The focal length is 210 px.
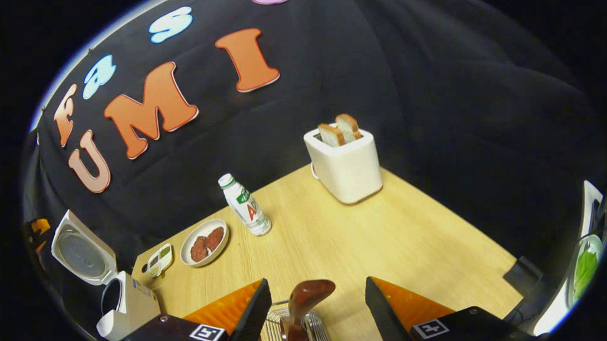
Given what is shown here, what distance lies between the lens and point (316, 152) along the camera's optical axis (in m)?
0.467

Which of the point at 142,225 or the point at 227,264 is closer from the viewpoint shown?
the point at 227,264

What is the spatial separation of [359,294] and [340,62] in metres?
0.835

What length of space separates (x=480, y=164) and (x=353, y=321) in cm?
68.0

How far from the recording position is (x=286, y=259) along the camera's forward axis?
1.238 feet

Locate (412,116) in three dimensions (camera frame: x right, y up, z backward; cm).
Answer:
(44.8, 26.9, -72.4)

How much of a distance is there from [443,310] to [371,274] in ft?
0.777

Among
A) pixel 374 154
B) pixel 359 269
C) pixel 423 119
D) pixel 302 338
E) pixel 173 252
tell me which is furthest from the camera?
pixel 423 119

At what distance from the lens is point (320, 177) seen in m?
0.554

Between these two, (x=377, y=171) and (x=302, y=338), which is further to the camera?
(x=377, y=171)

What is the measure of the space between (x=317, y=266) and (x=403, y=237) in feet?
0.562

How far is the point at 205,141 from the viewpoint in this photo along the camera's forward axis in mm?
678

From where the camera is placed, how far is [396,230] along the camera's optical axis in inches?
13.10

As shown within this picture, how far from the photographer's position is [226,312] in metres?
0.080

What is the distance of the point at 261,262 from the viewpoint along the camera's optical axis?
1.290 feet

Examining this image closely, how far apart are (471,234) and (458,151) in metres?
0.478

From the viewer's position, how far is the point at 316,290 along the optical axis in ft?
0.376

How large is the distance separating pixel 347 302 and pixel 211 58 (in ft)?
2.852

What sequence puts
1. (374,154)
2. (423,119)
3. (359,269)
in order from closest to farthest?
(359,269) < (374,154) < (423,119)

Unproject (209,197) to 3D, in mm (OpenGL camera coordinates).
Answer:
(-391, -119, -763)

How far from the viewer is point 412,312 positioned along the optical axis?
2.71 inches

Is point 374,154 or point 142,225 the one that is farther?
point 142,225

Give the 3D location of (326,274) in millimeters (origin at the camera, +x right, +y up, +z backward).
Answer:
(40, -206, -306)
